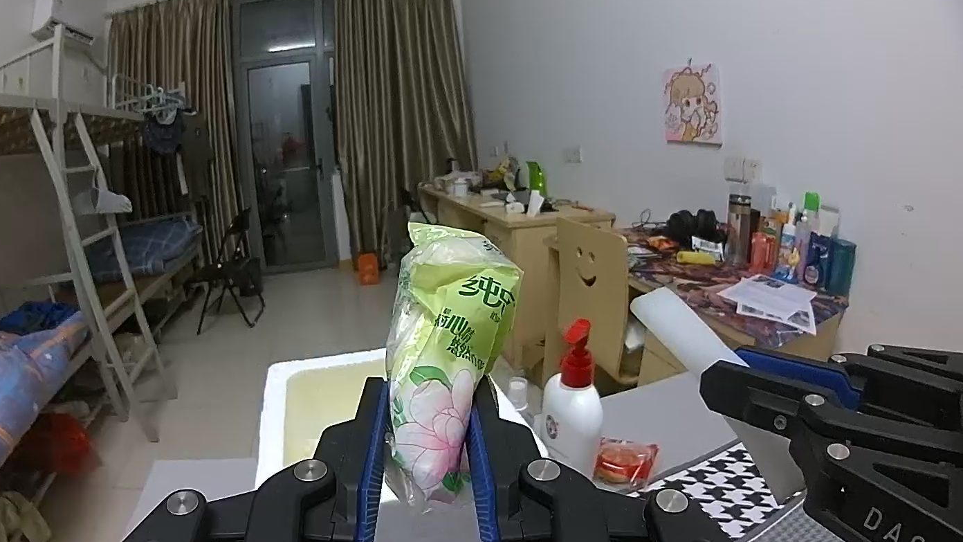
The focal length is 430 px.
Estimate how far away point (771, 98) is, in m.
0.92
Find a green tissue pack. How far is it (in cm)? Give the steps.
Location: (450, 344)
Opposite edges: (386, 357), (482, 376)
Size in pixels = sqrt((482 - 386)**2 + (376 - 357)**2) = 98 px
Real size ~ 2.6 cm
Distance = focal length * real size / size in pixels = 430 * 2.6 / 98 = 11.4 cm
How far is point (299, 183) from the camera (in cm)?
368.6
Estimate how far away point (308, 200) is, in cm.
374.7
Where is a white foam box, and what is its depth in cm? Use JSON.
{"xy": [297, 399], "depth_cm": 33.0}
